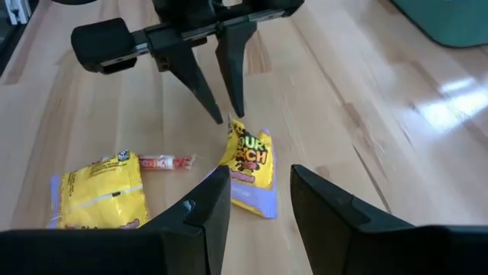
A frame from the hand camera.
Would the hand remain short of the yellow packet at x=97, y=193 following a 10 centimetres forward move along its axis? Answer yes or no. No.
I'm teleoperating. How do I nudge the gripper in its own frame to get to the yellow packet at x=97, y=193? Left by 12.2 centimetres, then down by 5.2 centimetres, then forward by 6.6 centimetres.
